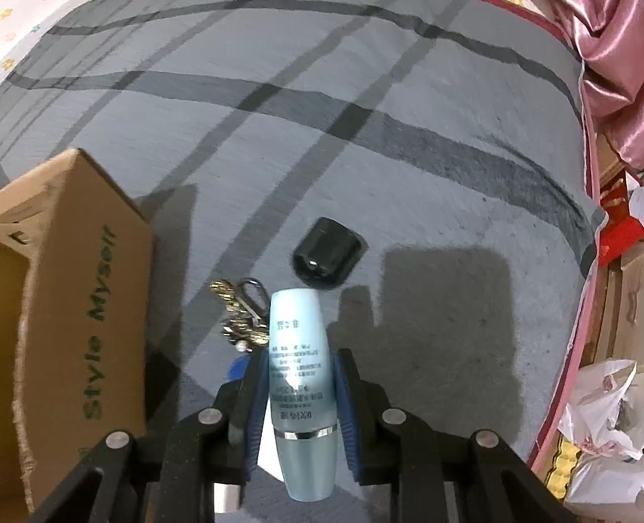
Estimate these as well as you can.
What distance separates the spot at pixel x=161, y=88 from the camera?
366 millimeters
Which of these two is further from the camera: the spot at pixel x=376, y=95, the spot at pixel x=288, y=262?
the spot at pixel x=376, y=95
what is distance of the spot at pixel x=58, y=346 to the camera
118 millimeters
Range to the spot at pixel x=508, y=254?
209 millimeters
